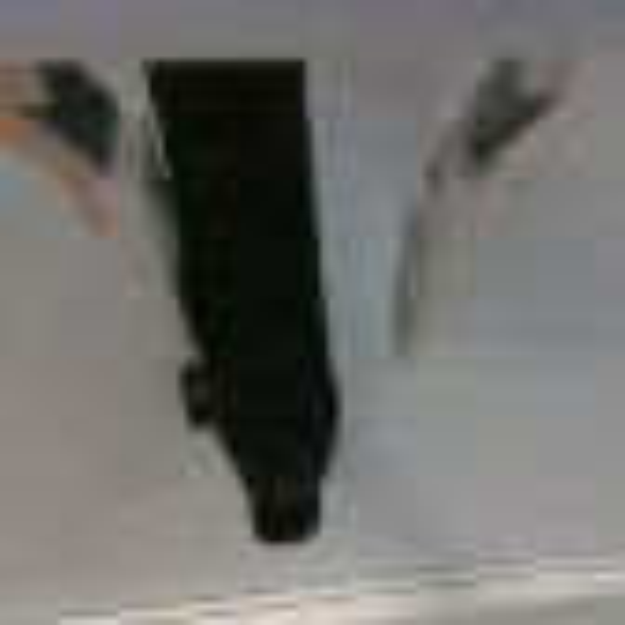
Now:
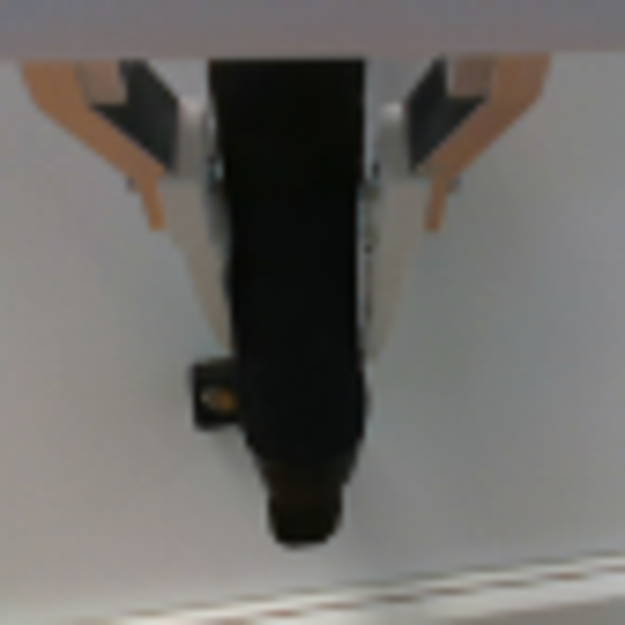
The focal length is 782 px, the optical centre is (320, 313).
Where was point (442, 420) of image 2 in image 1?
out of view
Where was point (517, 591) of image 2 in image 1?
out of view
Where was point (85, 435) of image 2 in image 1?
out of view
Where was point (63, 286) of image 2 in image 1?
out of view
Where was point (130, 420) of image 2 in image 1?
out of view
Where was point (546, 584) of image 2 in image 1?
out of view
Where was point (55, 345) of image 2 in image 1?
out of view
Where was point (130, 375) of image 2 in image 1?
out of view
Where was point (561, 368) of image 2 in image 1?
out of view
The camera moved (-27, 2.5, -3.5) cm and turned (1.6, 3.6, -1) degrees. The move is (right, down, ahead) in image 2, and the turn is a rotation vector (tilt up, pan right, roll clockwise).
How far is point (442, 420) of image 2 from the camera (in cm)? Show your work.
In image 1: out of view, so can't triangulate
Depth by eye ≈ 29.4 cm
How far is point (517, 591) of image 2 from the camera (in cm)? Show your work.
In image 1: out of view, so can't triangulate
Depth by eye ≈ 31.9 cm
